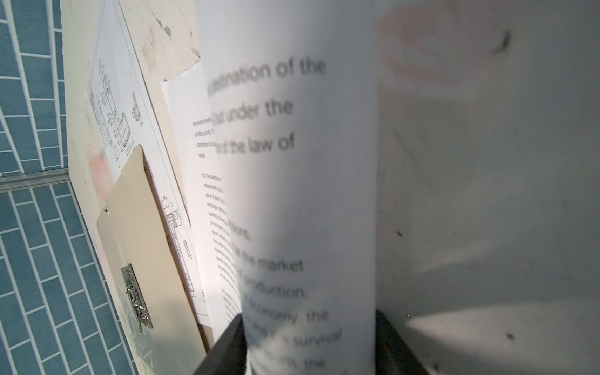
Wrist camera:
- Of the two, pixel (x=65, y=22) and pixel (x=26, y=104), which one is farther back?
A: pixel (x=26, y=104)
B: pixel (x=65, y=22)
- A: pixel (x=26, y=104)
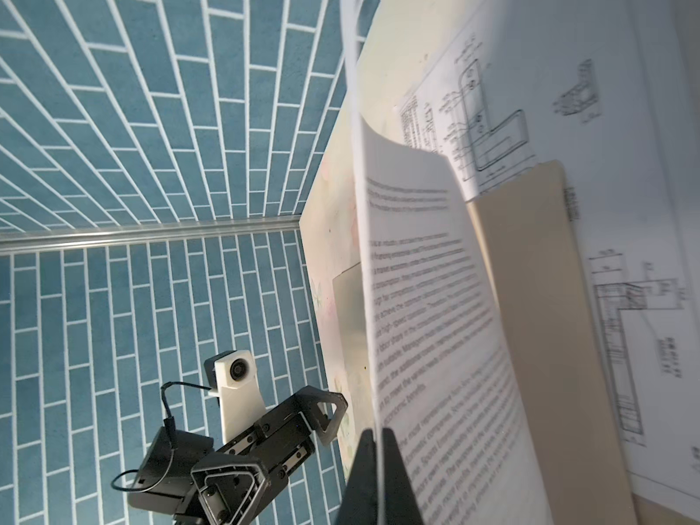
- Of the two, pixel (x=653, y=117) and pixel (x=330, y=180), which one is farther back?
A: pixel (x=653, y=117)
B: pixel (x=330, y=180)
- B: pixel (x=330, y=180)
